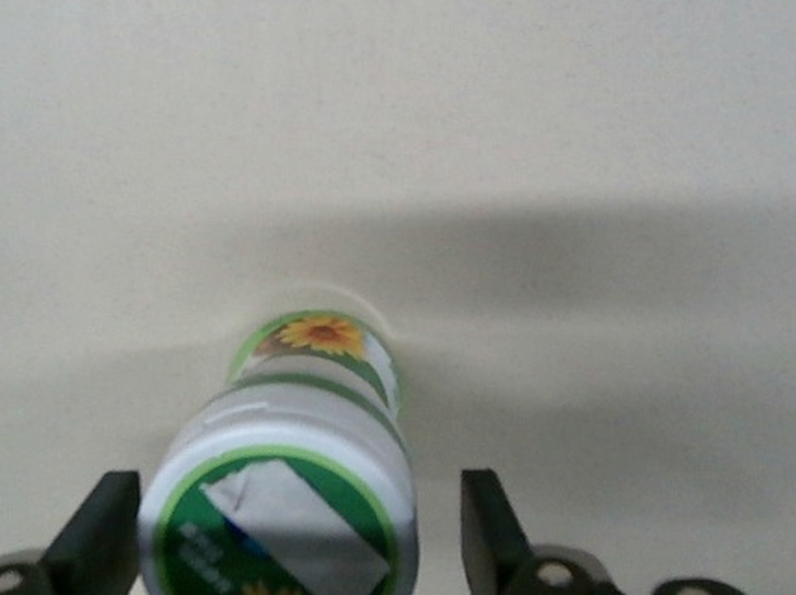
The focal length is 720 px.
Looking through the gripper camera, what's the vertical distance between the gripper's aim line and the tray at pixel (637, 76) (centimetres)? Nudge it 9.4 centimeters up.
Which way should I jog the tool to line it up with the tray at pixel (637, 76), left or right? Going by the photo, right.
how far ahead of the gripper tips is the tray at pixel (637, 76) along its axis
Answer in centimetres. The tray at pixel (637, 76) is 5.6 centimeters ahead.
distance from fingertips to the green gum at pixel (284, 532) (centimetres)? My estimate: 3.2 centimeters.
